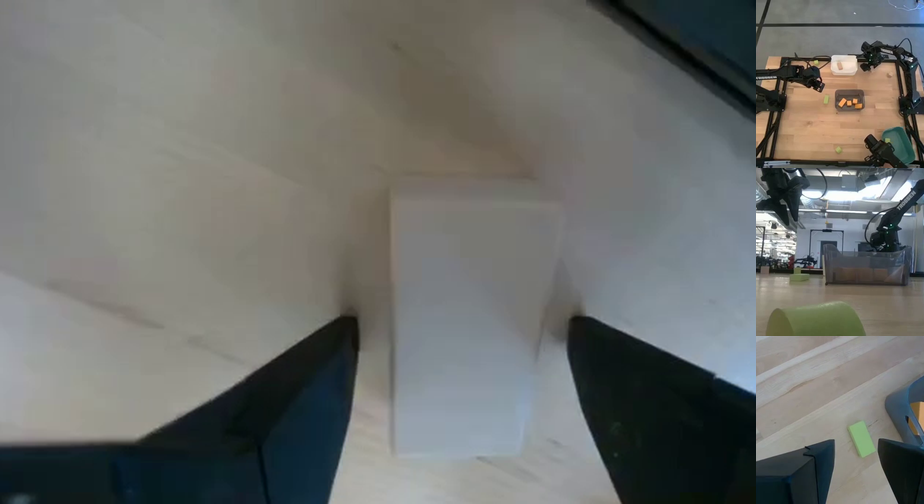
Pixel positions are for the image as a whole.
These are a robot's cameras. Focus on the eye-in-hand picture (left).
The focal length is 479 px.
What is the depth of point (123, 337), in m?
0.104
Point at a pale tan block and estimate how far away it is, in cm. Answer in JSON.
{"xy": [475, 317], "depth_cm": 9.8}
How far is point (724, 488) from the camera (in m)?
0.061
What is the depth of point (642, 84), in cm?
8.2
